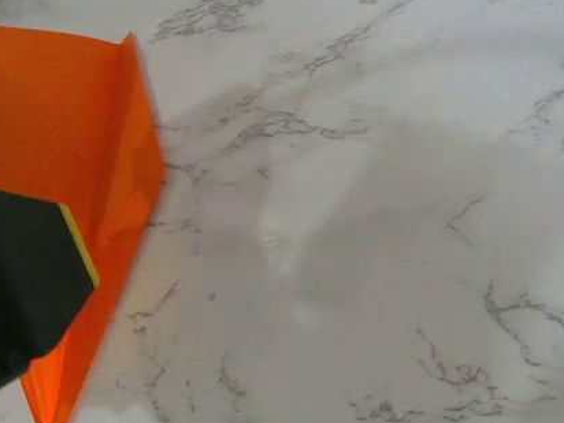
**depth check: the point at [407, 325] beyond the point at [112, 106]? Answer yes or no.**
No.

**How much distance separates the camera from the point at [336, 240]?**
0.198 meters or so.

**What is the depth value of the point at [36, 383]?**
The point at [36, 383] sits about 0.227 meters away.

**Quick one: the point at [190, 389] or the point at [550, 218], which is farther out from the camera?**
Looks like the point at [190, 389].

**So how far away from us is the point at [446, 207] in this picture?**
About 0.181 meters from the camera.

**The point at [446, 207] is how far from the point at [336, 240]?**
Around 0.041 meters.

